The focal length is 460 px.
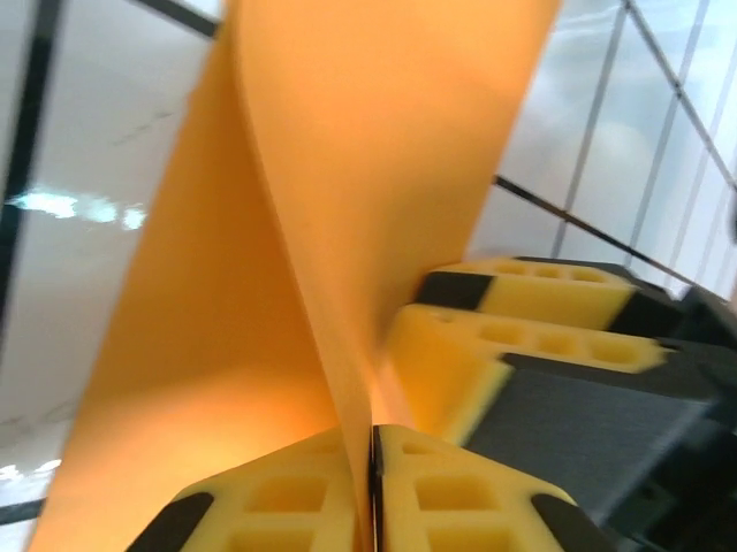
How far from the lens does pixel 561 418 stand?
0.094 m

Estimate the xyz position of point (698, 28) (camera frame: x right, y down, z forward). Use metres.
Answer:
(0.199, -0.150, 0.271)

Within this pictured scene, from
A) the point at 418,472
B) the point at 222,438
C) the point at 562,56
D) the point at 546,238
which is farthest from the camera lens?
the point at 546,238

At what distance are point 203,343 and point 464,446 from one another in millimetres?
64

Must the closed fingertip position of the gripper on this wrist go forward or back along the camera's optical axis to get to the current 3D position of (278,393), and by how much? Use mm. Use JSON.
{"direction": "forward", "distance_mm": 28}

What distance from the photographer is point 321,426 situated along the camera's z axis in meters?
0.134

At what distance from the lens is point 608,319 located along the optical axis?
0.137 m

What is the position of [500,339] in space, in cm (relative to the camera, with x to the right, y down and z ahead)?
(3.3, 1.5, 11.3)

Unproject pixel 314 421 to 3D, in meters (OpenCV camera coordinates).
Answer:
(-0.015, 0.041, 0.132)

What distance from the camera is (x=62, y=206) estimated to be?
0.265 ft

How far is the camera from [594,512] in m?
0.098

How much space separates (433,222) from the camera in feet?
0.490

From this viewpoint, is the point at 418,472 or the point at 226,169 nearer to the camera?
the point at 418,472

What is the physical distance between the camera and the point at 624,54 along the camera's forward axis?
0.215 metres

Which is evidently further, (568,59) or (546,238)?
(546,238)

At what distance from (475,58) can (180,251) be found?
11.0 centimetres

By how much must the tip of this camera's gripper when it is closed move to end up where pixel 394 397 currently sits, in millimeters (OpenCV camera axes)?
(7, 3, 49)

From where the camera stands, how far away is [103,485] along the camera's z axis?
97 millimetres

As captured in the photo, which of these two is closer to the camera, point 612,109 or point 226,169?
point 226,169

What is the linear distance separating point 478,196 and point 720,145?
0.327 metres

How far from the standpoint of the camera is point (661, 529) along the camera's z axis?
4.08 inches

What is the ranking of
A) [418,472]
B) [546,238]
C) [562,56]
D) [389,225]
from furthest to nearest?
1. [546,238]
2. [562,56]
3. [389,225]
4. [418,472]

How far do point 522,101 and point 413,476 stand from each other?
0.481 ft

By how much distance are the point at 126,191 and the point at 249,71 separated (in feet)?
0.119

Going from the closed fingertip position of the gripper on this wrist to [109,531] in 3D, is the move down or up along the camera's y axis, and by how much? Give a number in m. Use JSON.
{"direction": "down", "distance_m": 0.022}

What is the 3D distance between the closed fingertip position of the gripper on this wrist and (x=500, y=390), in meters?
0.029

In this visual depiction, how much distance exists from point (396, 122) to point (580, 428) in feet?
0.297
